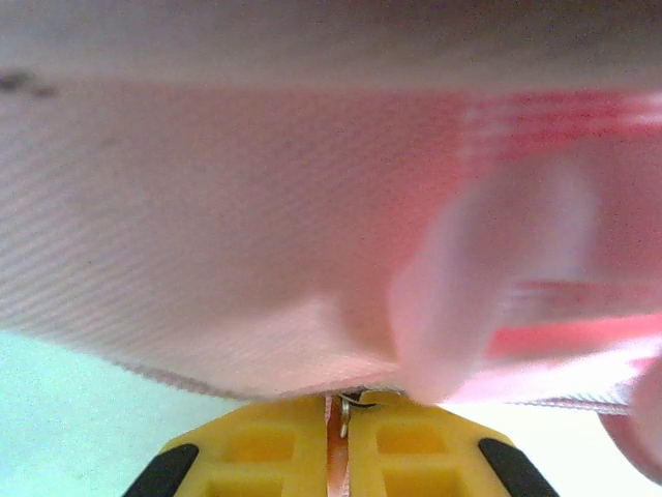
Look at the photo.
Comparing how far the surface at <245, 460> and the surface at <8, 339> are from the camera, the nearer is the surface at <245, 460>.
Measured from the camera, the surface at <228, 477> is 5.8 cm away.
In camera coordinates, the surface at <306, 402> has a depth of 7.9 cm.
